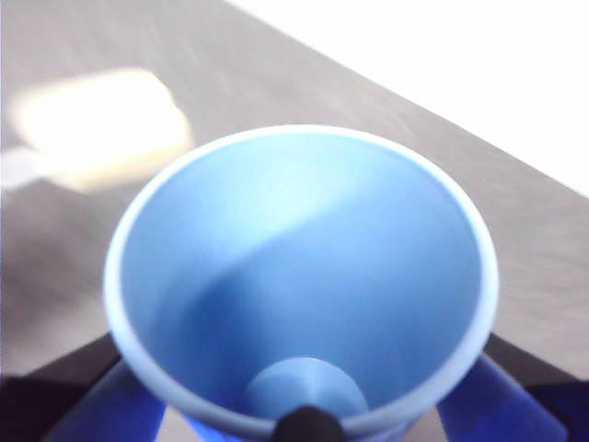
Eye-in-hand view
For the blue cup, the width is 7.2 cm.
The depth at the blue cup is 13.9 cm.
